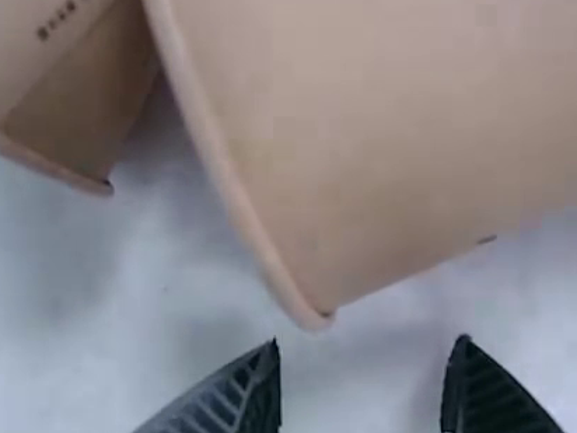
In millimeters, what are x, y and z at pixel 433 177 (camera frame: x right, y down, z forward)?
(18, -5, 76)

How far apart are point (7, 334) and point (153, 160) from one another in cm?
5.7

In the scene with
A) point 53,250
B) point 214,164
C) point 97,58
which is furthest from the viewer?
point 53,250

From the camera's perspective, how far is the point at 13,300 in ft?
0.522

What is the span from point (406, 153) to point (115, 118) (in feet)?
0.217

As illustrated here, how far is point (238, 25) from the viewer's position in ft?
0.229

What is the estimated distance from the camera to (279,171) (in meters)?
0.073

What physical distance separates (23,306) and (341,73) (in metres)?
0.119

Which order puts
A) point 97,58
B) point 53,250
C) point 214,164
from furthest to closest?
1. point 53,250
2. point 97,58
3. point 214,164

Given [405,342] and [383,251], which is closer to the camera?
[383,251]

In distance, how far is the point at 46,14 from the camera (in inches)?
3.87

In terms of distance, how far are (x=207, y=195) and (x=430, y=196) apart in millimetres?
76

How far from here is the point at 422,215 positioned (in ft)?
0.260

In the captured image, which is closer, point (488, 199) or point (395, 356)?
point (488, 199)

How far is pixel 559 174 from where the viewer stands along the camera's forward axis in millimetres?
79

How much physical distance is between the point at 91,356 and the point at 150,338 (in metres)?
0.016

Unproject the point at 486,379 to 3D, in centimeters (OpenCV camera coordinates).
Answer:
(3.3, 2.7, 10.3)

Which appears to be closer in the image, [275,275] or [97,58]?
[275,275]

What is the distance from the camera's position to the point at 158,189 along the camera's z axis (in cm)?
14.9

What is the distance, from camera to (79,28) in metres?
0.104

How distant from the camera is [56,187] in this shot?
15.8 centimetres

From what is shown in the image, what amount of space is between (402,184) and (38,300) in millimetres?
113

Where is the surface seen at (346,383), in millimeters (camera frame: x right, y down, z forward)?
(12, 35, 131)
